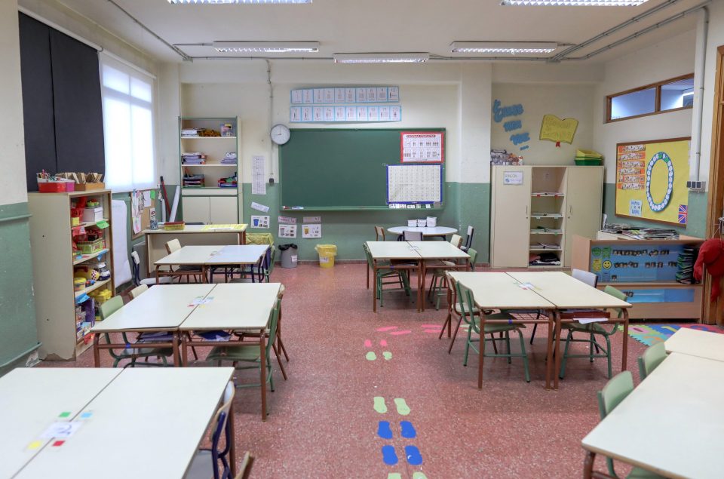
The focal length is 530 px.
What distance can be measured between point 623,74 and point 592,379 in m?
5.84

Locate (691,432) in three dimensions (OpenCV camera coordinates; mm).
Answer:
(1254, 735, 2008)

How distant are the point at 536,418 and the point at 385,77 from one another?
6547 millimetres

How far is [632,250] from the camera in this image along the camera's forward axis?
5883 millimetres

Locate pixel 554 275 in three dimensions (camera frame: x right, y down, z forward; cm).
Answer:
(183, 34, 500)

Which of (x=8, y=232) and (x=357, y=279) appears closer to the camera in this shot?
(x=8, y=232)

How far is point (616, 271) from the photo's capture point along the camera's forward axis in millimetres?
5887

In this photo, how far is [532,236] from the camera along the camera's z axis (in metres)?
9.21

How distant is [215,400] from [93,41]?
5567mm

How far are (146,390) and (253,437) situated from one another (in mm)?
1136

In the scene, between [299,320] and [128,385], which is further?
[299,320]

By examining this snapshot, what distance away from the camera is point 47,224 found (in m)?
4.53

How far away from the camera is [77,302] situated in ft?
15.6

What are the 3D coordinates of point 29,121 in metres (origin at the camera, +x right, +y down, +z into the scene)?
(-3.09, -1.09, 4.91)

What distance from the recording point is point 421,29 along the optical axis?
657 cm

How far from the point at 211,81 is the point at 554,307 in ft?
22.6

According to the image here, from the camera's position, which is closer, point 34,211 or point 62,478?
point 62,478

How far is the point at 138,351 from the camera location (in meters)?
4.23

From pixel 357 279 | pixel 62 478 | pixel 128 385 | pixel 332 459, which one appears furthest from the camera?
pixel 357 279

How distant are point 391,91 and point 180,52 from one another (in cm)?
339

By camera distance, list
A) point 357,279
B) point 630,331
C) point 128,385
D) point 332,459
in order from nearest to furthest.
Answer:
point 128,385
point 332,459
point 630,331
point 357,279

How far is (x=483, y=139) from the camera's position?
28.8 feet

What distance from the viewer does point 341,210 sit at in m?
9.16
